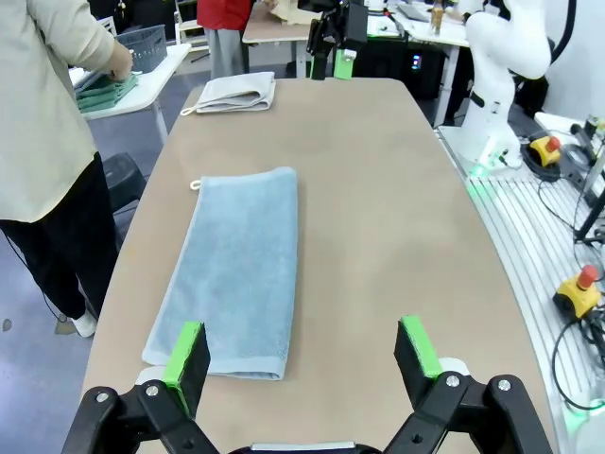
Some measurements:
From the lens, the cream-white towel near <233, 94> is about 77.1 cm away.
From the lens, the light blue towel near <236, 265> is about 48.1 cm away.
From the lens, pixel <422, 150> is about 65.9 cm away.
